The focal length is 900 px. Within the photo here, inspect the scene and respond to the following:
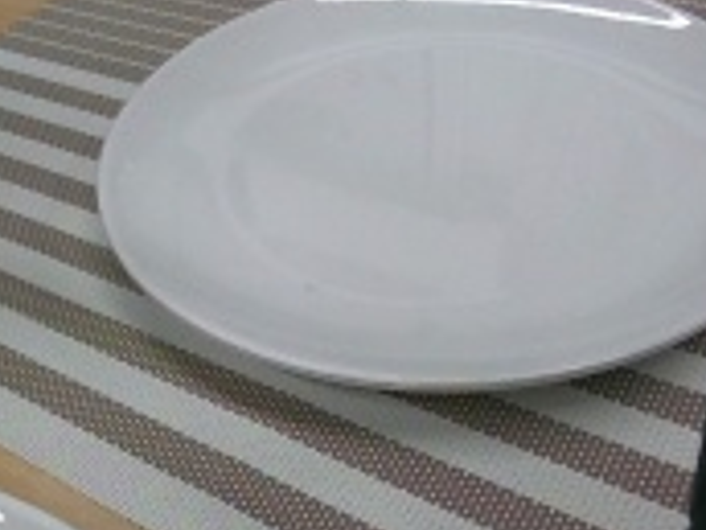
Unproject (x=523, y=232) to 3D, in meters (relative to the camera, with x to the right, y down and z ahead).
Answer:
(0.046, -0.009, 0.256)

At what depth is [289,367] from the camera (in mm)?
205

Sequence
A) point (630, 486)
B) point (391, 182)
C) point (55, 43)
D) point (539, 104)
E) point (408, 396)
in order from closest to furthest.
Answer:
point (630, 486) < point (408, 396) < point (391, 182) < point (539, 104) < point (55, 43)

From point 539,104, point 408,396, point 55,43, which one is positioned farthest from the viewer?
point 55,43

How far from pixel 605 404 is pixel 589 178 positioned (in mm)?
81

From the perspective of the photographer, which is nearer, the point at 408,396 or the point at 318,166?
the point at 408,396

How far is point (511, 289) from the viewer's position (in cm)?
23.9

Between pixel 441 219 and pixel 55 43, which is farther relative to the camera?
pixel 55 43

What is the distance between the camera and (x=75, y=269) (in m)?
0.261

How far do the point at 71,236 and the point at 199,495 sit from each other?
10.8 cm

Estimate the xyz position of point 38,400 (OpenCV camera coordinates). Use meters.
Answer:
(-0.082, 0.035, 0.224)

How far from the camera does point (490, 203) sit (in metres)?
0.267

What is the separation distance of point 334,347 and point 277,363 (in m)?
0.016

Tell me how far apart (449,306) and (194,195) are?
0.293ft

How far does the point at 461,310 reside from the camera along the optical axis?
9.21 inches

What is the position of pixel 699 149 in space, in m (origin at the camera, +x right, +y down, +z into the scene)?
(0.099, -0.033, 0.273)

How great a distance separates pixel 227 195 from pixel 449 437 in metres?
0.110

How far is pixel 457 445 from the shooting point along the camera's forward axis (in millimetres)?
208

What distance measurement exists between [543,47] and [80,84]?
0.172m

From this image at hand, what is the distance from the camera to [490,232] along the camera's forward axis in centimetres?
25.7

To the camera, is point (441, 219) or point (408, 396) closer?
point (408, 396)

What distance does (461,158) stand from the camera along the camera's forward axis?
283 mm

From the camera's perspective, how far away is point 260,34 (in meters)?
0.328
